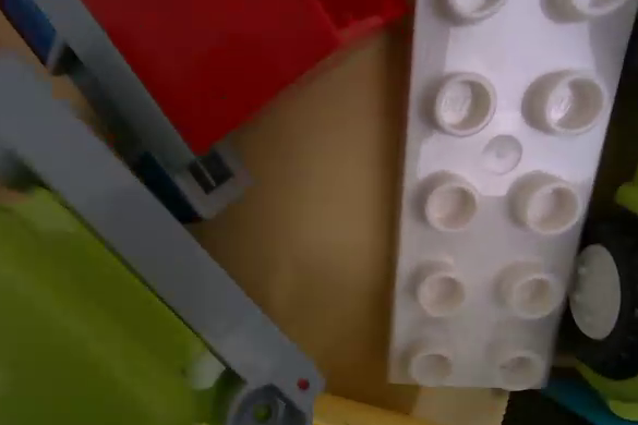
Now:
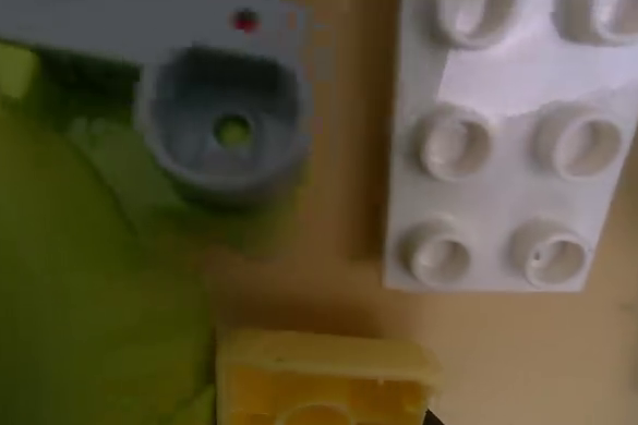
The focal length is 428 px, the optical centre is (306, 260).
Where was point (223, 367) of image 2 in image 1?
moved
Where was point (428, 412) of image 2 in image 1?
on the gripper
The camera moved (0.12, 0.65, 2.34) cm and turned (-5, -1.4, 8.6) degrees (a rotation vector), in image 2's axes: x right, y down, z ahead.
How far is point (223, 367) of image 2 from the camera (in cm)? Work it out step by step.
Same point in image 1: it moved, so can't triangulate
Depth ≈ 6.3 cm
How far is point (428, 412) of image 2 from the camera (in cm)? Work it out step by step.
Same point in image 1: it moves with the camera, so can't triangulate
Depth ≈ 7.7 cm
